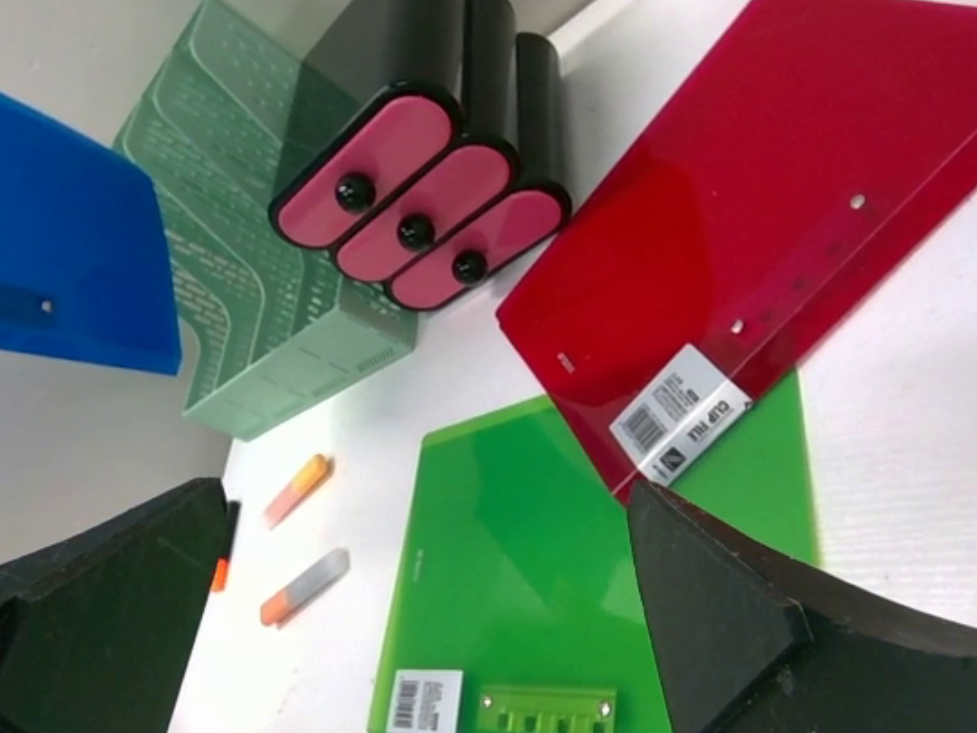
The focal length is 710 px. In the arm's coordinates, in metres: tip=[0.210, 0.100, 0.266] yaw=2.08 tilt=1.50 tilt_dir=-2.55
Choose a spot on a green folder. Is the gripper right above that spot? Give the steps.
Green folder: at (516, 596)
Going straight down, the gripper lands at: (900, 683)
Error right in the image ≈ -0.206 m
Error up in the image ≈ 0.087 m
Image right, in the arm's axes = (cos(yaw), sin(yaw)) = (cos(2.08), sin(2.08)) = (-0.487, 0.873)
Image up, in the arm's axes = (-sin(yaw), cos(yaw)) = (-0.873, -0.487)
Move = error right × image right + error up × image up = -0.206 × (-0.487, 0.873) + 0.087 × (-0.873, -0.487) = (0.024, -0.222) m
Target = tip + move = (0.210, 0.100) + (0.024, -0.222) = (0.234, -0.122) m
Length of the move = √(0.024² + (-0.222)²) = 0.223 m
Lined up (within 0.02 m)? 0.223 ≥ 0.02, so no
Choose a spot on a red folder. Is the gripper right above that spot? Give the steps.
Red folder: at (838, 122)
Going straight down, the gripper lands at: (900, 683)
Error right in the image ≈ 0.069 m (as if seen from straight overhead; perspective puts the point's pixel left of the landing spot)
Error up in the image ≈ 0.295 m
Image right, in the arm's axes = (cos(yaw), sin(yaw)) = (cos(2.08), sin(2.08)) = (-0.487, 0.873)
Image up, in the arm's axes = (-sin(yaw), cos(yaw)) = (-0.873, -0.487)
Move = error right × image right + error up × image up = 0.069 × (-0.487, 0.873) + 0.295 × (-0.873, -0.487) = (-0.291, -0.083) m
Target = tip + move = (0.210, 0.100) + (-0.291, -0.083) = (-0.081, 0.017) m
Length of the move = √((-0.291)² + (-0.083)²) = 0.303 m
Lined up (within 0.02 m)? 0.303 ≥ 0.02, so no
